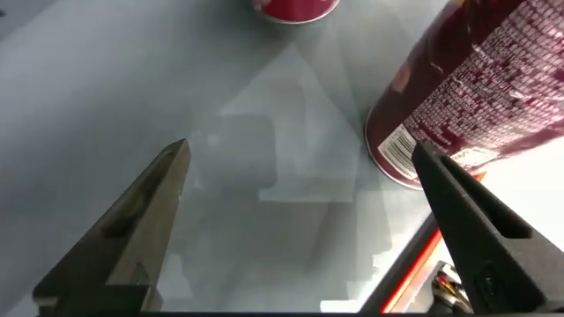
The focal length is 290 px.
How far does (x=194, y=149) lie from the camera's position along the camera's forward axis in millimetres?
179

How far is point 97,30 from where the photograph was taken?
0.682ft

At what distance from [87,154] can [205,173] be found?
77 millimetres

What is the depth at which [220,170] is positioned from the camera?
17.4 cm

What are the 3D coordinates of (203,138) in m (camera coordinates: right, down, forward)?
(-0.048, -0.016, 0.180)

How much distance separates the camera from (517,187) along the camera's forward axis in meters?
0.172

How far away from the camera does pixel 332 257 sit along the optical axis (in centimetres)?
15.6

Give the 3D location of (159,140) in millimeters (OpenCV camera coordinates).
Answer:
(-76, -15, 181)

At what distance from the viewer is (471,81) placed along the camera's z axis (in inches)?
3.70

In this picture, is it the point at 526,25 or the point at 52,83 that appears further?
the point at 52,83

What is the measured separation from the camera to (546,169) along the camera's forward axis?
0.576 ft

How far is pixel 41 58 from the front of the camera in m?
0.202

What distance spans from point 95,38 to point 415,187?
238 mm

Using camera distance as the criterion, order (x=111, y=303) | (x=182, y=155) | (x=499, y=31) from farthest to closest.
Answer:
(x=182, y=155)
(x=499, y=31)
(x=111, y=303)

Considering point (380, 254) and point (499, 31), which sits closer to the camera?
point (499, 31)

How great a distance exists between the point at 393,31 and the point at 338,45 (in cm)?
4.0

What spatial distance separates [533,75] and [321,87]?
12.0cm

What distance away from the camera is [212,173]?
17.3cm

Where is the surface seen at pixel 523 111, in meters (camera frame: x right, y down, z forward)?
(0.075, -0.016, 0.088)

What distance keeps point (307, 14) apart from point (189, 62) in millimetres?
88

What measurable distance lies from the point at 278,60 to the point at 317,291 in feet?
0.479

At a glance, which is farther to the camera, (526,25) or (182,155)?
(182,155)

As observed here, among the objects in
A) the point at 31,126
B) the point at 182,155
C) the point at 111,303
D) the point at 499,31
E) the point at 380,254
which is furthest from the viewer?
the point at 31,126
